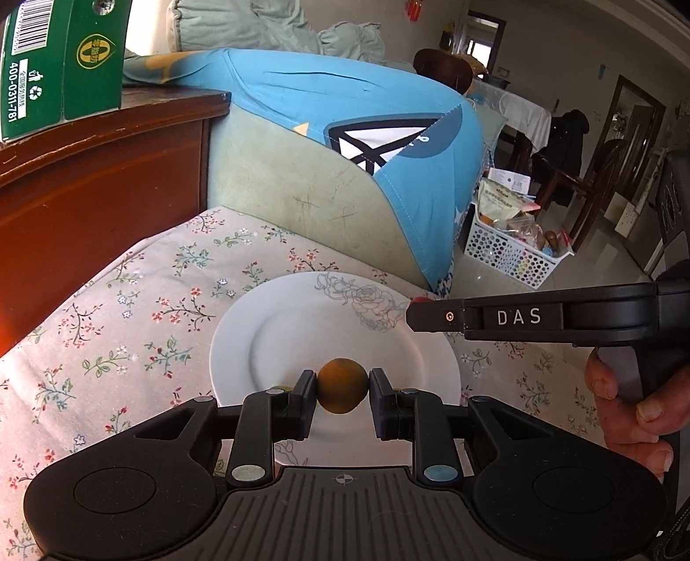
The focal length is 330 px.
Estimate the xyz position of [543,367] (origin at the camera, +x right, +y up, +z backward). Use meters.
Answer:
(0.216, -0.092, -0.302)

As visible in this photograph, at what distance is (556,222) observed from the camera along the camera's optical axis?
7.038 ft

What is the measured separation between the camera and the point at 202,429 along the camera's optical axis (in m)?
0.075

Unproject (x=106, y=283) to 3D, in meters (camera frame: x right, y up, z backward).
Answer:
(-0.240, 0.001, -0.267)

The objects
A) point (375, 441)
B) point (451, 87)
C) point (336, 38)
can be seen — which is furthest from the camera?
point (451, 87)

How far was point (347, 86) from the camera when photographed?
288 mm

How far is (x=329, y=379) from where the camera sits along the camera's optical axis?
138 mm

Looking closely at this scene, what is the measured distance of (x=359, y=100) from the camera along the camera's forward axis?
0.954 ft

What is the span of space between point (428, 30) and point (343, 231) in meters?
2.353

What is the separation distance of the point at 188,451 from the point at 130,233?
33.4 centimetres

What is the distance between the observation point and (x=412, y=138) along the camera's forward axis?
0.946 ft

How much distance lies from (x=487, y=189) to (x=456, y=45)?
7.786ft

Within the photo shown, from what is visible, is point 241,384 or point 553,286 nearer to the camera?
point 241,384

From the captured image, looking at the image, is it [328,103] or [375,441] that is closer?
[375,441]

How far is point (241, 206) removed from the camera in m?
0.409

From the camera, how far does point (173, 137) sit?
0.306 m

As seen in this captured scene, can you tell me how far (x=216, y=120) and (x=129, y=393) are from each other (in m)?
0.335

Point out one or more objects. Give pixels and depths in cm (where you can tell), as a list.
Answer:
- green fruit [281,388]
- white plate [275,342]: 26.3 cm
- blue cloth [345,108]: 30.0 cm
- round brownish-orange fruit [343,385]: 13.6 cm
